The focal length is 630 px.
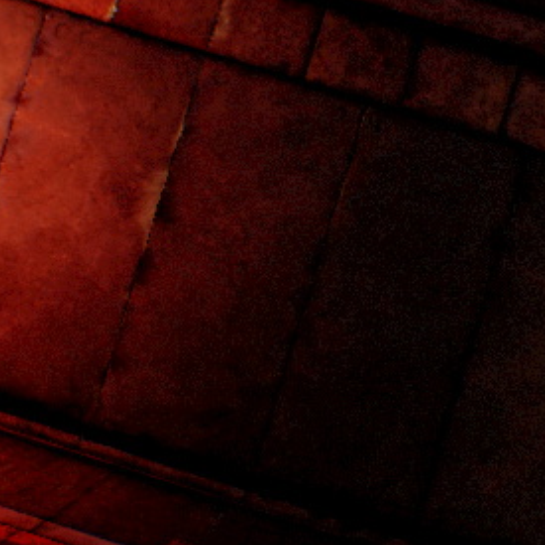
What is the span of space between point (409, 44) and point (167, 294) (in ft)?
13.5

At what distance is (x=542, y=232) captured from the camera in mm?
6945

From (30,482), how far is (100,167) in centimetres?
349

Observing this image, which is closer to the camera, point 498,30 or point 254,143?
point 498,30

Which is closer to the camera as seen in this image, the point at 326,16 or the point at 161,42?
the point at 326,16

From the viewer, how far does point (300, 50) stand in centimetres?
742

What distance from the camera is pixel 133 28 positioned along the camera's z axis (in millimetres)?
7849

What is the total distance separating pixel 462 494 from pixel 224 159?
4.82 meters

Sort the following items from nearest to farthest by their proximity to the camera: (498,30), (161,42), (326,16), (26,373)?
(498,30), (326,16), (161,42), (26,373)

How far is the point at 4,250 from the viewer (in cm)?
836

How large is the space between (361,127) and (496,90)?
1.65 metres

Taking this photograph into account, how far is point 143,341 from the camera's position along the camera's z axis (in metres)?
8.04

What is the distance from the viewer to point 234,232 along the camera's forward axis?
775 centimetres

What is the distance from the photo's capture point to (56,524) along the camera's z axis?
6517 millimetres

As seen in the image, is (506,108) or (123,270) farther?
(123,270)

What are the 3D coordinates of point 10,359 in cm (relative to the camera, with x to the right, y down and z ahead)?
(-298, 97, 840)

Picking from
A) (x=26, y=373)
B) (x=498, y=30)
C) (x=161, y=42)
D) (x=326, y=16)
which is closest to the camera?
(x=498, y=30)

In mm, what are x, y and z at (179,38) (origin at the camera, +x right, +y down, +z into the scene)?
(-1061, -2829, 7735)

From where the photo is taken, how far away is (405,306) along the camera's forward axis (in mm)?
7362

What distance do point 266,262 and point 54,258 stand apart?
8.34ft

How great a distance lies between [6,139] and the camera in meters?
8.30

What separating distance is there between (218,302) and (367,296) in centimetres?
176

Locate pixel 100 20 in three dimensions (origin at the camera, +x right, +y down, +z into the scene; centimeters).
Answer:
(-200, -306, 794)
